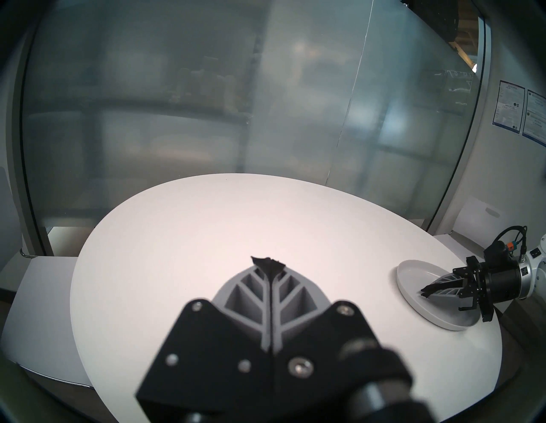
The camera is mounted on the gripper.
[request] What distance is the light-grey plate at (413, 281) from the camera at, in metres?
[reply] 0.388m.
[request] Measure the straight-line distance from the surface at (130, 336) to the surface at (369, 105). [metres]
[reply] roughly 1.213m
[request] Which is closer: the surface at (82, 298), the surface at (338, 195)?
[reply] The surface at (82, 298) is closer.
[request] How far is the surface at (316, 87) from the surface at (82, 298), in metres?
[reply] About 1.009m apart.
